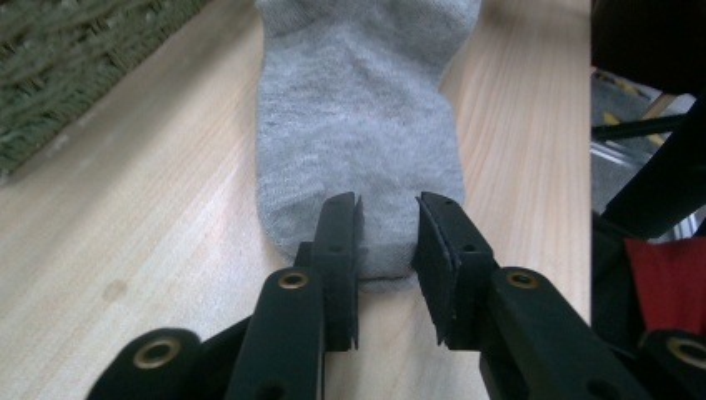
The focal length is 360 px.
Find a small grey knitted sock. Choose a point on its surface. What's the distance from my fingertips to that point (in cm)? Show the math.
Where the fingertips would meet: at (384, 223), depth ≈ 11.4 cm
Small grey knitted sock: at (357, 129), depth ≈ 12.6 cm
Ahead = object depth - fingertip depth = 12.6 - 11.4 = 1.2 cm
Right of the fingertips ≈ -0.8 cm
Down from the fingertips ≈ -3.2 cm
Straight-line distance = sqrt(ahead^2 + right^2 + down^2) = sqrt(1.2^2 + (-0.8)^2 + (-3.2)^2) = 3.5 cm
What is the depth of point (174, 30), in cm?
15.6
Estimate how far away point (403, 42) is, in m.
0.151
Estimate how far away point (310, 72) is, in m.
0.137
